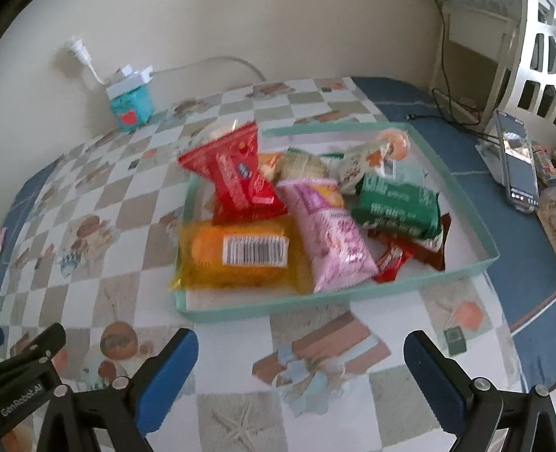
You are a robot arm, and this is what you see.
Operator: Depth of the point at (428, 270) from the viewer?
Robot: 7.8 in
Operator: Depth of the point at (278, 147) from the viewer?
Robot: 13.0 in
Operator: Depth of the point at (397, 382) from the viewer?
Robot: 5.6 in
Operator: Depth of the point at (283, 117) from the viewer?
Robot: 15.3 in
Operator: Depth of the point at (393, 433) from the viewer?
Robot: 4.5 in
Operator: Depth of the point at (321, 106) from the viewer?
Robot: 16.0 in
